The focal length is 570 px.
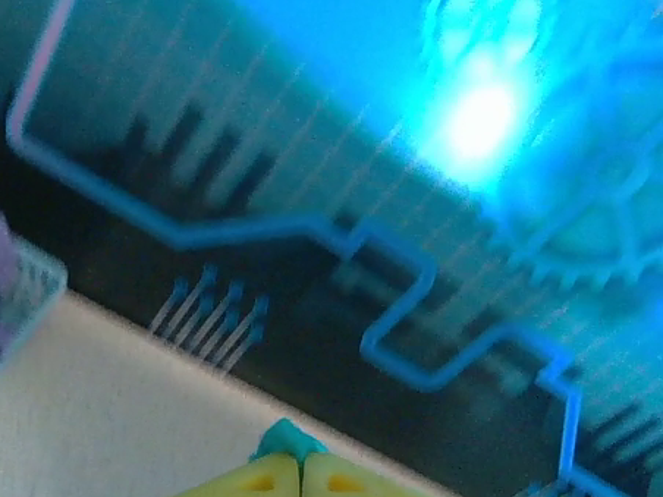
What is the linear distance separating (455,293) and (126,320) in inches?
16.03

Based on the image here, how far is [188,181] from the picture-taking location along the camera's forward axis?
609mm

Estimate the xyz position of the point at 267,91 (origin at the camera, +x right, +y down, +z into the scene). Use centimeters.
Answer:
(-6.3, -15.3, 56.1)

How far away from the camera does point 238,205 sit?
62.5cm

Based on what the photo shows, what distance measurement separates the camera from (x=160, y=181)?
1.999 feet

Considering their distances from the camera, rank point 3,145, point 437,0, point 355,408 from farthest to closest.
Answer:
point 355,408 > point 3,145 > point 437,0

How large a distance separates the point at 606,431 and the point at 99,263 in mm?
708

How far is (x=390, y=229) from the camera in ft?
2.096

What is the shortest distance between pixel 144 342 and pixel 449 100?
0.456 metres

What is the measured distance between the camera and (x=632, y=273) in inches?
26.13

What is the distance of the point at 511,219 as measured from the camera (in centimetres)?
63.1

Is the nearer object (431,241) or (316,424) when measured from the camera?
(431,241)

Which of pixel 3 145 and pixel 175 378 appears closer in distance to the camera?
pixel 3 145

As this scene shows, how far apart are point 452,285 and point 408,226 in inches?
3.79

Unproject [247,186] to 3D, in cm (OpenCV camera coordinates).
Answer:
(-9.1, -6.6, 61.3)

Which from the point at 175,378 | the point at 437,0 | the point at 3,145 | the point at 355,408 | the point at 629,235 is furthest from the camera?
the point at 355,408

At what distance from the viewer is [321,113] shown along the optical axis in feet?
1.876

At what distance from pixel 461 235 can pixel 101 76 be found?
408 mm

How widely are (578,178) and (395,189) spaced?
0.612ft

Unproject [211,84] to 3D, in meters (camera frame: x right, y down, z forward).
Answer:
(-0.117, -0.160, 0.557)

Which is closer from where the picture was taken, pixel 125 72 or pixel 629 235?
pixel 125 72

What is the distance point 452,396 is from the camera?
767 millimetres

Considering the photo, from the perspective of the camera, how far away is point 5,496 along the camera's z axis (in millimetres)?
471
